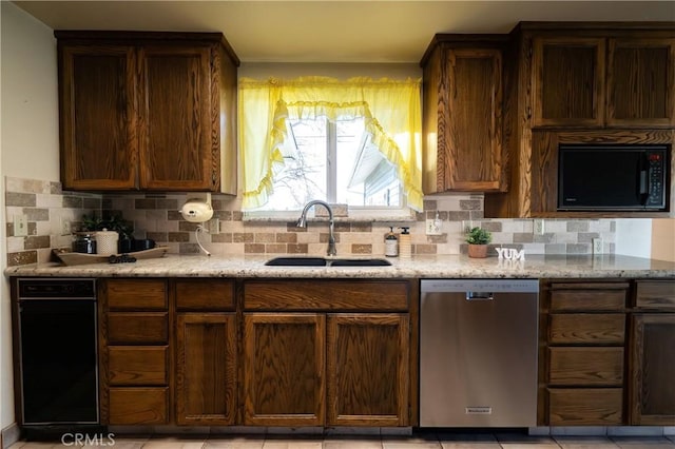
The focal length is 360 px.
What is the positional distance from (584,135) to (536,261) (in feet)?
2.56

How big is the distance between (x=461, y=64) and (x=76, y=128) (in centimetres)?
234

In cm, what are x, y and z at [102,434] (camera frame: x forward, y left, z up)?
(193, 126, -113)

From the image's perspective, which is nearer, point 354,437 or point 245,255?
point 354,437

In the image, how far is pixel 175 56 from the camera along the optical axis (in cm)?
216

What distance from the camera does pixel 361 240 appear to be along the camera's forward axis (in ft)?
8.39

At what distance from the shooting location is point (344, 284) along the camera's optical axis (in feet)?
6.18

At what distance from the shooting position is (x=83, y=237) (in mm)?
2162

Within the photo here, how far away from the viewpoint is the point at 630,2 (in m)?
1.86

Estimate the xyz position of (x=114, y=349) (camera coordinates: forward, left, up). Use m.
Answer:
(1.88, 1.16, -0.65)

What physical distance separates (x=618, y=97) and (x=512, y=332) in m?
1.47

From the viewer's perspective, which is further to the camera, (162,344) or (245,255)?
(245,255)

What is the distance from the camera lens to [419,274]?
6.09 feet

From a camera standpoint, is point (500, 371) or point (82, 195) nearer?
point (500, 371)

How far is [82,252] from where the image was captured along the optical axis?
213cm

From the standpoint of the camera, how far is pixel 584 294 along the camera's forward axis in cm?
186

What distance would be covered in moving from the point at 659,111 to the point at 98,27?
3258 millimetres

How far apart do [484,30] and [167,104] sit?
1937 mm

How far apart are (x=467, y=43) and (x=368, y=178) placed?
1041 millimetres

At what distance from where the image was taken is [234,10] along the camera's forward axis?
1.92 meters

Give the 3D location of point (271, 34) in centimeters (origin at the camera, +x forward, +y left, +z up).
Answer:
(216, 39, 114)
